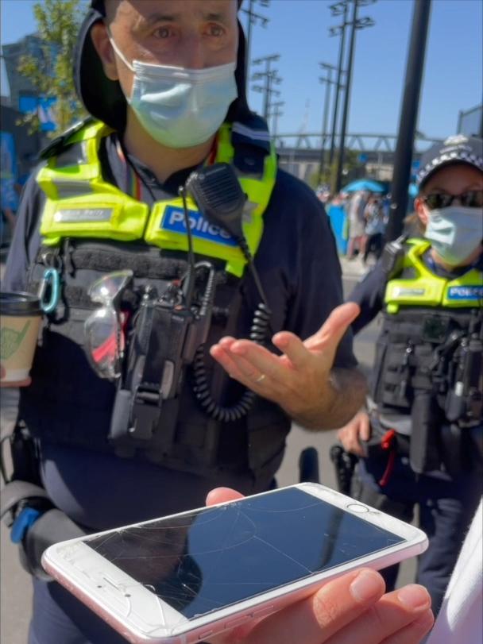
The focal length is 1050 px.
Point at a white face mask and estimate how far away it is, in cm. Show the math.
Position in the image: (180, 100)
Edge pixels: (131, 92), (228, 106)
Apparent size = sqrt((228 - 131)^2 + (106 - 92)^2) = 98 px
True size: about 13.9 cm
Depth = focal length * true size / apparent size = 1050 * 13.9 / 98 = 148.9 cm
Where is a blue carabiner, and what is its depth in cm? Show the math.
Position in the image: (54, 290)
Edge pixels: (48, 312), (52, 268)
Apparent size = sqrt((52 - 48)^2 + (312 - 268)^2) = 44 px
True size: about 6.1 cm
Depth = focal length * true size / apparent size = 1050 * 6.1 / 44 = 145.6 cm
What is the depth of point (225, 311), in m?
1.398
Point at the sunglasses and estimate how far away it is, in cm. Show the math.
Position in the image: (107, 325)
Edge pixels: (102, 377), (111, 273)
Apparent size = sqrt((111 - 102)^2 + (377 - 273)^2) = 104 px
True size: about 13.9 cm
Depth = focal length * true size / apparent size = 1050 * 13.9 / 104 = 140.3 cm
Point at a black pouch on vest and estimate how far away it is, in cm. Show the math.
Position in the image: (425, 433)
Edge pixels: (423, 472), (425, 391)
Apparent size = sqrt((425 - 423)^2 + (472 - 391)^2) = 81 px
True size: about 15.0 cm
Depth = focal length * true size / apparent size = 1050 * 15.0 / 81 = 194.4 cm
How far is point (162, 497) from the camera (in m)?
1.382
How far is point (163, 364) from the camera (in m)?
1.335
